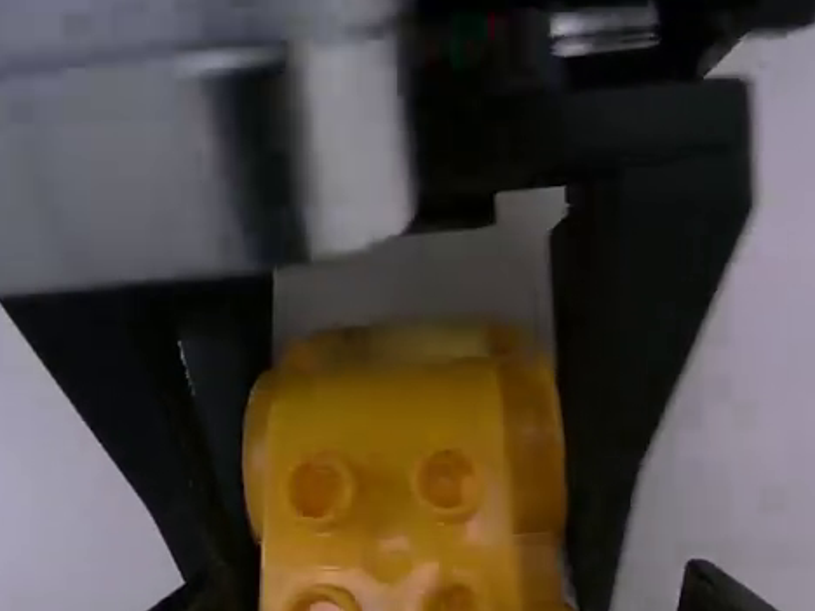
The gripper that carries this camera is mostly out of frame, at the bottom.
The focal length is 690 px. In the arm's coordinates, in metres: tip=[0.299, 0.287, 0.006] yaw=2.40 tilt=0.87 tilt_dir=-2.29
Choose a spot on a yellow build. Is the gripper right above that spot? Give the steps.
Yellow build: pixel (399, 538)
Going straight down, the gripper lands at: (459, 604)
Gap right in the image ≈ -0.007 m
Gap up in the image ≈ 0.008 m
Image right, in the arm's axes = (cos(yaw), sin(yaw)) = (cos(2.40), sin(2.40)) = (-0.737, 0.675)
Image up, in the arm's axes = (-sin(yaw), cos(yaw)) = (-0.675, -0.737)
Move = gap right × image right + gap up × image up = -0.007 × (-0.737, 0.675) + 0.008 × (-0.675, -0.737) = (0.000, -0.011) m
Target = tip + move = (0.299, 0.287) + (0.000, -0.011) = (0.299, 0.276) m
Length of the move = √(0.000² + (-0.011)²) = 0.011 m
Lined up (within 0.02 m)? 0.011 < 0.02, so yes
